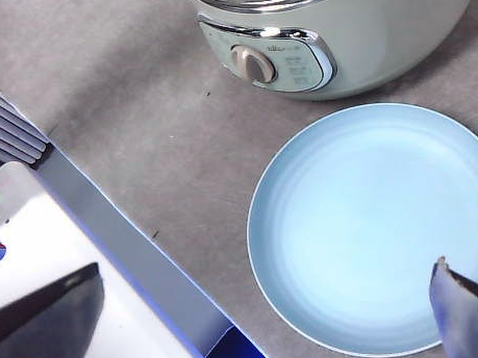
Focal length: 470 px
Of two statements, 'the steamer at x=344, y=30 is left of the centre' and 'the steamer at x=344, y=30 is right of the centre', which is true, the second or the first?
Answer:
The second.
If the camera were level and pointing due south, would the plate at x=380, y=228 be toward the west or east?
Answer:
West.
